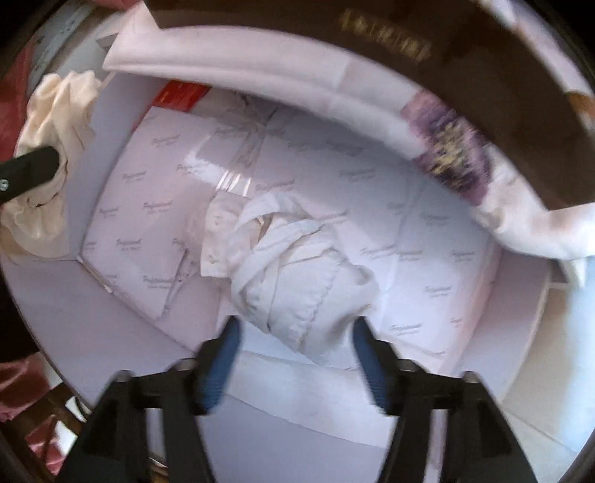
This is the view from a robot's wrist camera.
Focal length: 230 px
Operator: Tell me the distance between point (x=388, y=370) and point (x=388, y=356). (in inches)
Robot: I get 0.4 in.
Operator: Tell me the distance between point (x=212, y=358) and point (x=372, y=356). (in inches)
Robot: I get 2.6 in.
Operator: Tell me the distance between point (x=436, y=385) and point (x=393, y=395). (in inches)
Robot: I get 0.7 in.
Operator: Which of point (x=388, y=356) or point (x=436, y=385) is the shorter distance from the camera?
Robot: Point (x=436, y=385).
